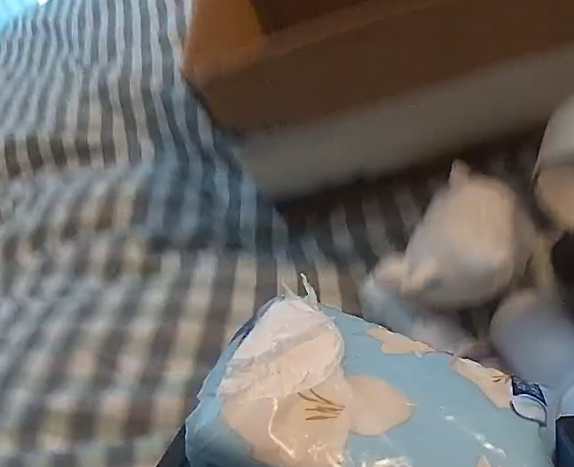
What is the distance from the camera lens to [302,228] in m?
0.303

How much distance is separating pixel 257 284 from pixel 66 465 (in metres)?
0.119

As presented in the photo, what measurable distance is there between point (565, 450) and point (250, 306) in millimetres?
158

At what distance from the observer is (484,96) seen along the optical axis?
0.238 meters

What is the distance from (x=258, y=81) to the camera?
0.747ft

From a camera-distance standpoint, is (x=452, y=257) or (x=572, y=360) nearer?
(x=572, y=360)

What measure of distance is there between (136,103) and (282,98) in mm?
202

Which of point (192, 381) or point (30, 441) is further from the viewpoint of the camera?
point (192, 381)

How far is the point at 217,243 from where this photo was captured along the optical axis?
0.946 ft

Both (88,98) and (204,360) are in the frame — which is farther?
(88,98)

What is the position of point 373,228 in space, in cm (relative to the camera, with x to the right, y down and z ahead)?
(4.4, -0.3, 27.8)

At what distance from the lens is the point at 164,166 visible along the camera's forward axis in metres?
0.338

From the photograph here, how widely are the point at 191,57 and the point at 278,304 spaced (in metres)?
0.164

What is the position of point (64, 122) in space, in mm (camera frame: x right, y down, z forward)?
(-172, -85, 389)

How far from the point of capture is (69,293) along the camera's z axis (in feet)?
0.778

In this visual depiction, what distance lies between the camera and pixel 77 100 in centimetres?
41.3

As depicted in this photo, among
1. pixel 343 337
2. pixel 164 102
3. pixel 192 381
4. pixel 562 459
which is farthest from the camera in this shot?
pixel 164 102

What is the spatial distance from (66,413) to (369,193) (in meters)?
0.187

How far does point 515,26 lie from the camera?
208 mm

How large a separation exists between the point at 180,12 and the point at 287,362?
1.532 ft

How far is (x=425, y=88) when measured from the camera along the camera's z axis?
233 mm

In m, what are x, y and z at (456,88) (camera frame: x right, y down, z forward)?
(0.074, -0.067, 0.233)

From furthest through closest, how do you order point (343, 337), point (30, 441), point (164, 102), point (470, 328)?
point (164, 102) → point (470, 328) → point (30, 441) → point (343, 337)
